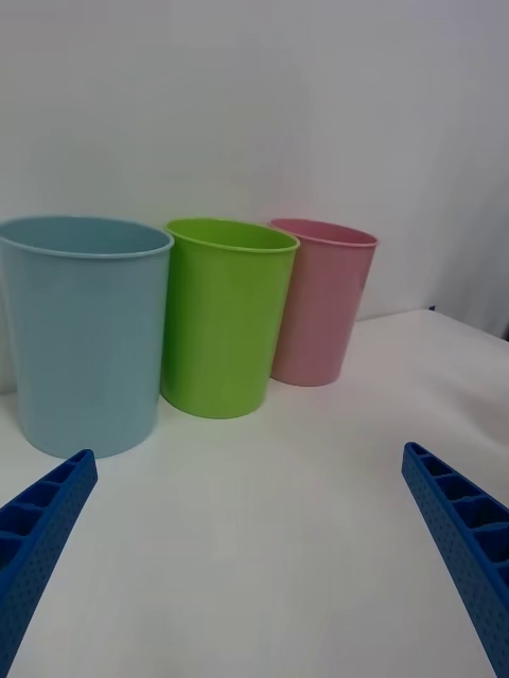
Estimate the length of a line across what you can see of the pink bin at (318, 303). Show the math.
Real size ≈ 26.0 cm
Edge pixels: (322, 222), (322, 385)
Apparent size = 385 - 222 = 163 px
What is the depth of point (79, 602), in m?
0.303
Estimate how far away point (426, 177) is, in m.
0.851
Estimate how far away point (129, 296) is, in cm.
38.3
